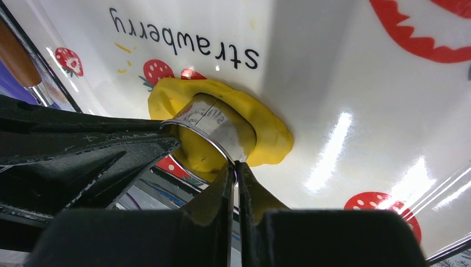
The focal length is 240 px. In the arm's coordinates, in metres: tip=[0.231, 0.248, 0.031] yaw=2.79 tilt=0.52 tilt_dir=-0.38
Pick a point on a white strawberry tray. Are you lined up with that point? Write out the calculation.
White strawberry tray: at (354, 65)
Going straight down, the gripper lands at: (247, 150)
Gap right in the image: about 0.041 m
Gap up in the image: about 0.068 m
Image right, in the arm's axes = (cos(yaw), sin(yaw)) = (cos(2.79), sin(2.79)) = (-0.939, 0.344)
Image up, in the arm's axes = (-sin(yaw), cos(yaw)) = (-0.344, -0.939)
Move = gap right * image right + gap up * image up = 0.041 * (-0.939, 0.344) + 0.068 * (-0.344, -0.939) = (-0.062, -0.050) m
Target = tip + move = (0.231, 0.248) + (-0.062, -0.050) = (0.169, 0.198) m
Length of the move = sqrt((-0.062)^2 + (-0.050)^2) = 0.080 m
Lined up (within 0.02 m)? 0.080 >= 0.02, so no
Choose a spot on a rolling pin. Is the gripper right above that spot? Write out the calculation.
Rolling pin: at (15, 58)
Going straight down, the gripper lands at: (247, 150)
Gap right in the image: about -0.299 m
Gap up in the image: about -0.021 m (as if seen from straight overhead; perspective puts the point's pixel above the landing spot)
Image right, in the arm's axes = (cos(yaw), sin(yaw)) = (cos(2.79), sin(2.79)) = (-0.939, 0.344)
Image up, in the arm's axes = (-sin(yaw), cos(yaw)) = (-0.344, -0.939)
Move = gap right * image right + gap up * image up = -0.299 * (-0.939, 0.344) + (-0.021) * (-0.344, -0.939) = (0.288, -0.083) m
Target = tip + move = (0.231, 0.248) + (0.288, -0.083) = (0.519, 0.165) m
Length of the move = sqrt(0.288^2 + (-0.083)^2) = 0.300 m
Lined up (within 0.02 m)? 0.300 >= 0.02, so no
